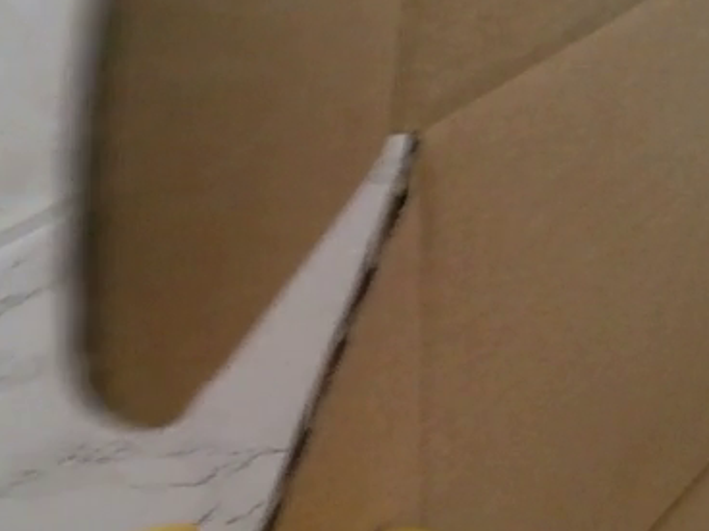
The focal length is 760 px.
What's the depth of the spot at (471, 64) in this frame? Answer in a sentence.
=> The distance between the lens and the spot at (471, 64) is 7.8 cm.
I want to know how far the spot at (8, 368) is from the spot at (97, 431). Answer in a sentence.
=> The segment joining the spot at (8, 368) and the spot at (97, 431) has a length of 5.8 cm.
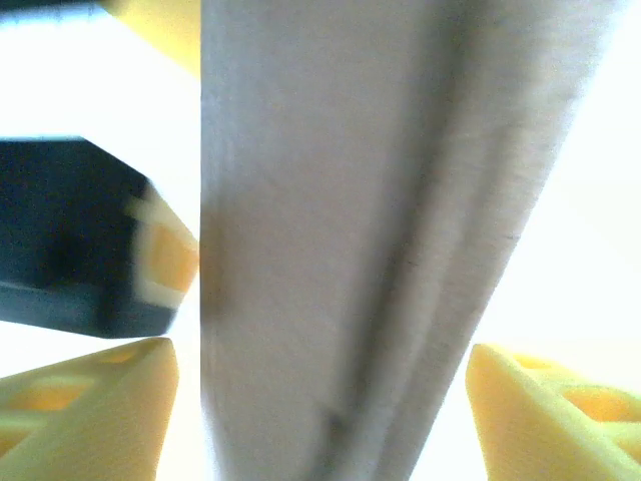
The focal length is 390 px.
What's the depth of the spot at (54, 439) in this frame? Answer in a sentence.
=> The distance between the lens and the spot at (54, 439) is 5.4 cm.
I want to know how far the spot at (582, 367) is from the spot at (59, 98). Answer in a sentence.
=> The segment joining the spot at (582, 367) and the spot at (59, 98) has a length of 40.6 cm.
